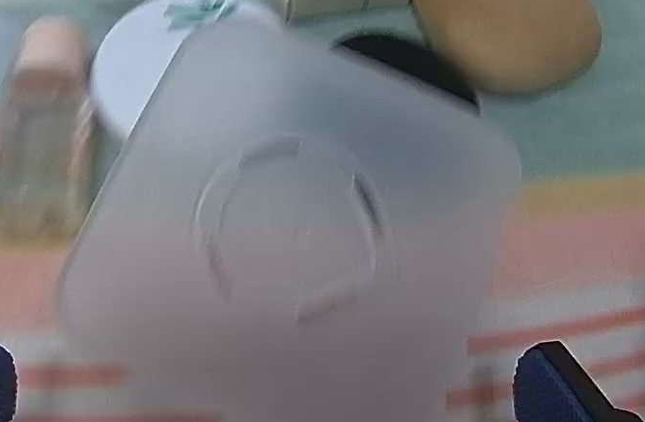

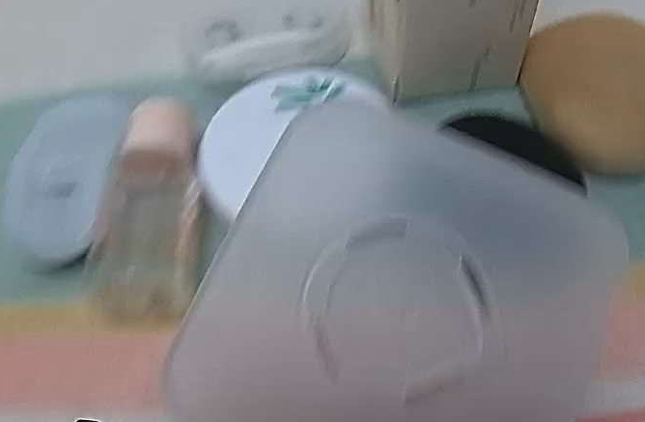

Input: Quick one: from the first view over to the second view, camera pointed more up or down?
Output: up
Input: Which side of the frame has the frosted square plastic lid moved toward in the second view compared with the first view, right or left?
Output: right
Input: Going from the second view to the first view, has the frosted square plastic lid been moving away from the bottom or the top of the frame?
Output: the bottom
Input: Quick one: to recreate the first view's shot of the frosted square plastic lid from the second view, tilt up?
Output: no
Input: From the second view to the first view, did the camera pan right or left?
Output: right
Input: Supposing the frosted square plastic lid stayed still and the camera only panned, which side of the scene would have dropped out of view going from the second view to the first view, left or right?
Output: left
